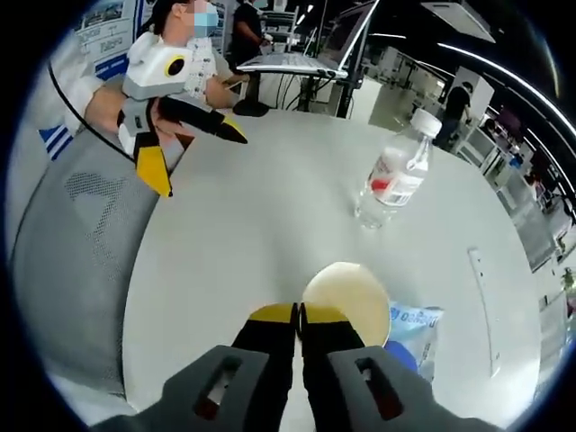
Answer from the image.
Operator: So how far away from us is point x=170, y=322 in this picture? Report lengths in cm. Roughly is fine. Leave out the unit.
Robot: 15
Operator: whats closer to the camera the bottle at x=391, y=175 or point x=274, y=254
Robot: bottle at x=391, y=175
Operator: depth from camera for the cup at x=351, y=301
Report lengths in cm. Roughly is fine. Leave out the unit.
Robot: 11
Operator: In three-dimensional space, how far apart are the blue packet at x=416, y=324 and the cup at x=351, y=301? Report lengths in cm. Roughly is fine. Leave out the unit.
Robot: 14
